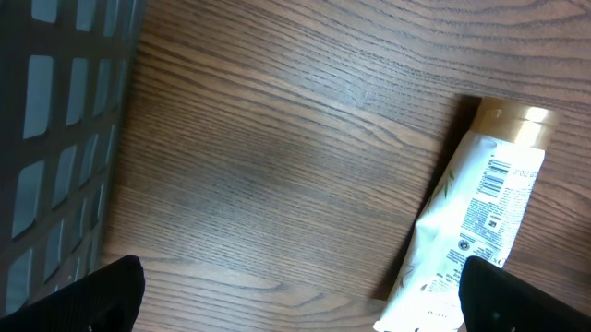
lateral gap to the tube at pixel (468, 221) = right 137 mm
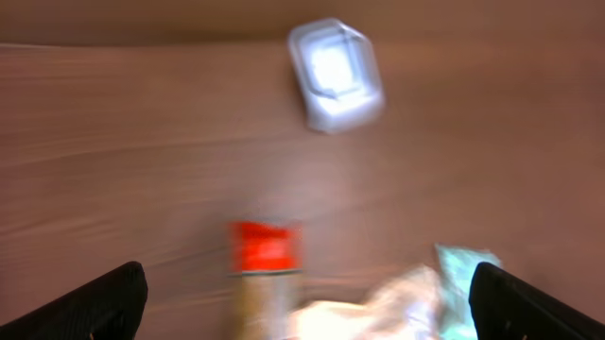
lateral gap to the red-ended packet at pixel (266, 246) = left 50 mm
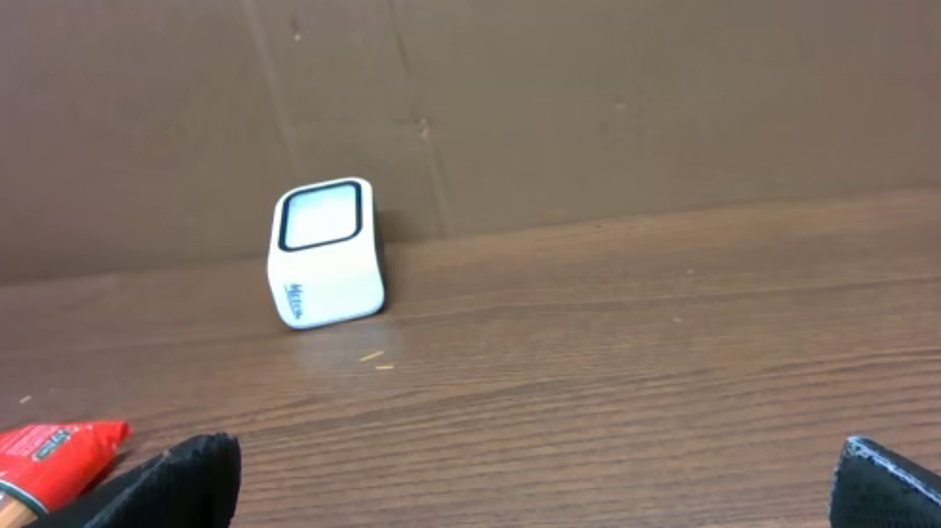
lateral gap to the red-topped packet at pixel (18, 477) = left 294 mm
